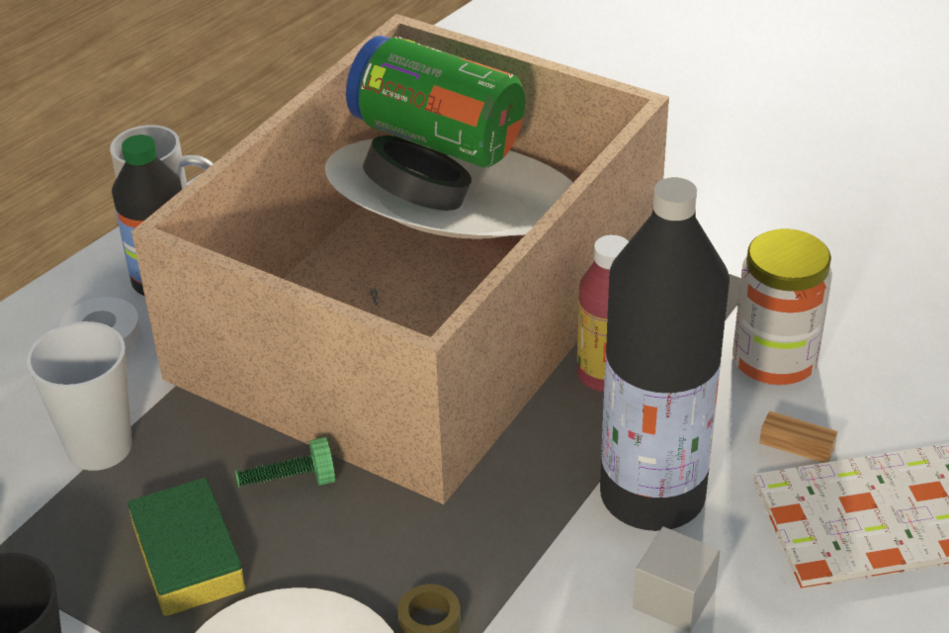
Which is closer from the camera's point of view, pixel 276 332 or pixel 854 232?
pixel 276 332

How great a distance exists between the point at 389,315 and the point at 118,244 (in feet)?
0.99

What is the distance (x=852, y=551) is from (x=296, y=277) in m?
0.59

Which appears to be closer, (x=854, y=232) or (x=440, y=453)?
(x=440, y=453)

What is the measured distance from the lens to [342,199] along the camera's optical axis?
1589 mm

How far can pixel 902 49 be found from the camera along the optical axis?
183.3 centimetres

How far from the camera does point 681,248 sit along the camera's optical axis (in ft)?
3.71

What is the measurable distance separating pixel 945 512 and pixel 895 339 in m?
0.22

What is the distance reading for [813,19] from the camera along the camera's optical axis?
74.33 inches

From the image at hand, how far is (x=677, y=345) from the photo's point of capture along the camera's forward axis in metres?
1.16

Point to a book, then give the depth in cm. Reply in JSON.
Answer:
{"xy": [861, 514], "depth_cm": 129.4}

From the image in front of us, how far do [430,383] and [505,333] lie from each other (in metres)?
0.11

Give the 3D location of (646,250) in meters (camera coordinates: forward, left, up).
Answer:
(1.141, -0.122, 0.047)

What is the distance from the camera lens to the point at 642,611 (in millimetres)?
1236

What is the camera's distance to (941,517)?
4.230 ft

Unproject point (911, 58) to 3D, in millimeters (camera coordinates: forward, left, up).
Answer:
(1819, -497, 293)

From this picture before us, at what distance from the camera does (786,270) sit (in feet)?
4.42

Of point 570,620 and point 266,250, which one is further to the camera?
point 266,250
